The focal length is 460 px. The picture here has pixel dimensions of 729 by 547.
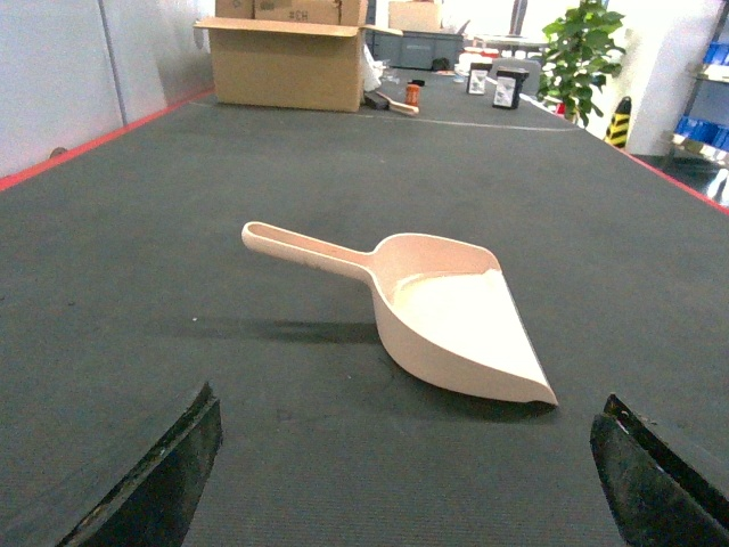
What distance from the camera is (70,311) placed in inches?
17.94

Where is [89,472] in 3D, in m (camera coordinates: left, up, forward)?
(0.045, -0.030, 0.072)

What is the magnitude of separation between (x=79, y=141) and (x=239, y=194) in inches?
18.38

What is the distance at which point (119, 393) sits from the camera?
365 mm

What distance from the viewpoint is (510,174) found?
3.172 ft

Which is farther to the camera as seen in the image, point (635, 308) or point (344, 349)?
point (635, 308)

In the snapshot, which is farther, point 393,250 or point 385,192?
point 385,192

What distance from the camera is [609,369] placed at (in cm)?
42.0

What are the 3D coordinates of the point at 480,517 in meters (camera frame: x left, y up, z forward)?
(-0.067, -0.150, 0.292)

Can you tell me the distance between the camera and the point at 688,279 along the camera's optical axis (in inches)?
23.08

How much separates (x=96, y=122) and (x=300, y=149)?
17.81 inches

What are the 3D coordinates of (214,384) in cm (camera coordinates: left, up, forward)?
(13.2, -8.3, 37.7)

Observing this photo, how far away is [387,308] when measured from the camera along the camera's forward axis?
377mm

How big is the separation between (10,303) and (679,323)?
2.303 ft

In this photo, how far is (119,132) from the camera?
3.623 ft

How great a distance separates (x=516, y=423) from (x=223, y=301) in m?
0.314

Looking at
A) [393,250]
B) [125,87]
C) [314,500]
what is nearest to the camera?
[314,500]

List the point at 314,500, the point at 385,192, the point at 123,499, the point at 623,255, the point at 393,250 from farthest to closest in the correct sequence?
the point at 385,192, the point at 623,255, the point at 393,250, the point at 314,500, the point at 123,499

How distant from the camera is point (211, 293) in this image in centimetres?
49.6

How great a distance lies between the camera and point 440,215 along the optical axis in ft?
2.445

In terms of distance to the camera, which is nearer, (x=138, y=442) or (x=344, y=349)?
(x=138, y=442)

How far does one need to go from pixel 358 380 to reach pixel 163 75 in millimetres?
1278

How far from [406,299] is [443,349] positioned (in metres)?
0.146
